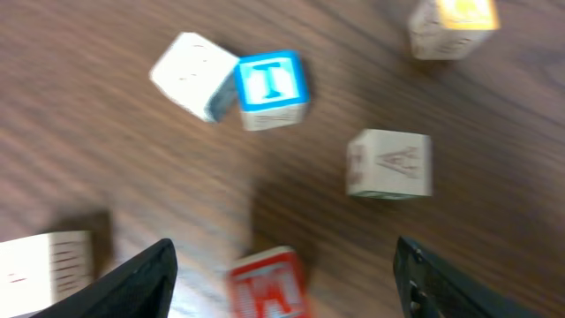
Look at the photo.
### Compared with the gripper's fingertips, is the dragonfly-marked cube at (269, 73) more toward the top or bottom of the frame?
Top

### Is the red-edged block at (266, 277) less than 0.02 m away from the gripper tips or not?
No

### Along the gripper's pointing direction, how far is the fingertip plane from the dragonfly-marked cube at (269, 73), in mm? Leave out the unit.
74

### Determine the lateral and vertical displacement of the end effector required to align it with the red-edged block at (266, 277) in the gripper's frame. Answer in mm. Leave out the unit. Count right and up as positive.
[-6, -26]

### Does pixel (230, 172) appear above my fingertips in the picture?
Yes

